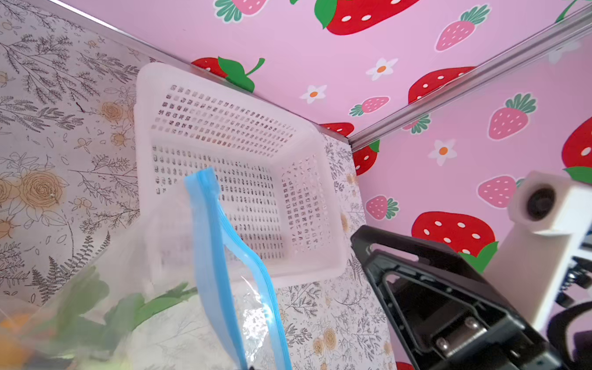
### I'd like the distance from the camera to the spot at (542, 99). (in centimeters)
71.6 cm

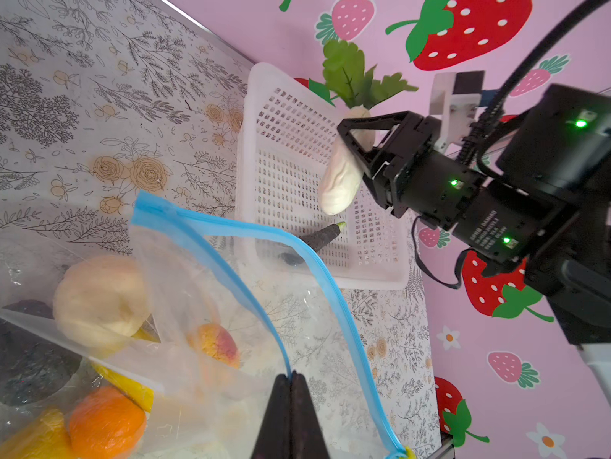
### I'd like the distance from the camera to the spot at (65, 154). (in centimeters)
25.8 cm

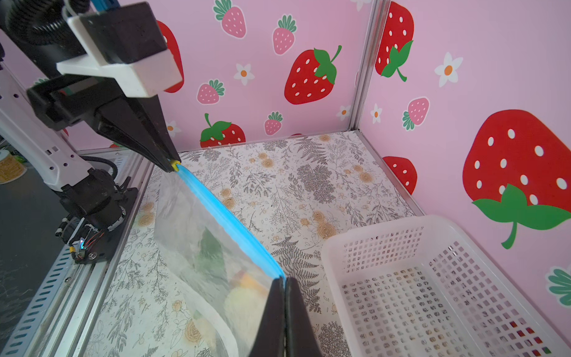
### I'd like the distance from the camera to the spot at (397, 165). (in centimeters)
64.0 cm

